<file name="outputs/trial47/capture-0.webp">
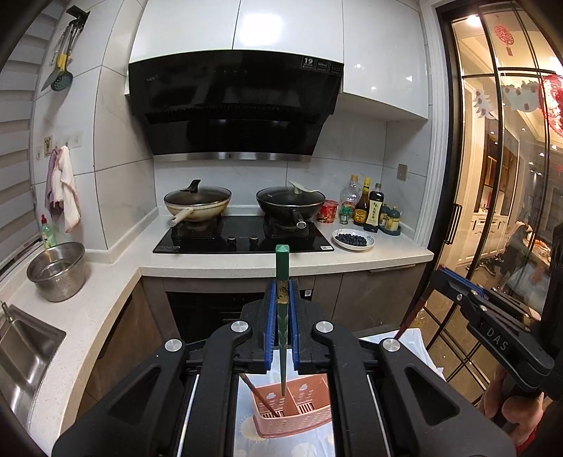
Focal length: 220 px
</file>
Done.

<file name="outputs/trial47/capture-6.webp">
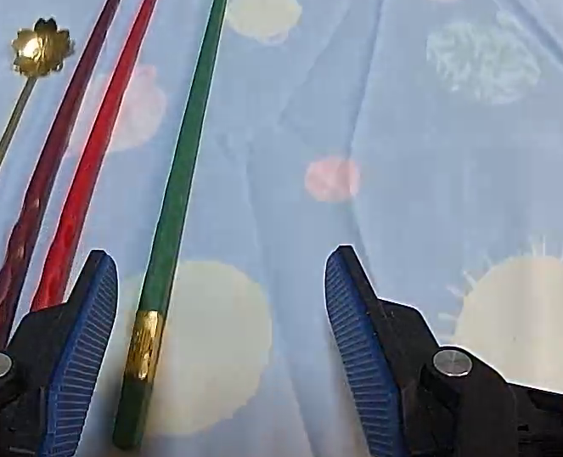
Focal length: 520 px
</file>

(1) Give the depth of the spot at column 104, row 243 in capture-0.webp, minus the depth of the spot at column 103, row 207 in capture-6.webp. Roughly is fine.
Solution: 45 cm
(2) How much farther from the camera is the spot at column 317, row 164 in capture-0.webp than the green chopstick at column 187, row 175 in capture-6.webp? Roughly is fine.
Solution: 107 cm
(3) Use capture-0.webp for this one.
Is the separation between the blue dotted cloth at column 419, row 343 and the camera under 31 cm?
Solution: no
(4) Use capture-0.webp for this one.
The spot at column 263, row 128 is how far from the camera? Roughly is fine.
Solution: 98 cm
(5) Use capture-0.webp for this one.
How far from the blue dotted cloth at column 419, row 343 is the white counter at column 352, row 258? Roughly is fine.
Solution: 44 cm
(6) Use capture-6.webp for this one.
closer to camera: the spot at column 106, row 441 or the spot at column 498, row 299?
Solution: the spot at column 106, row 441
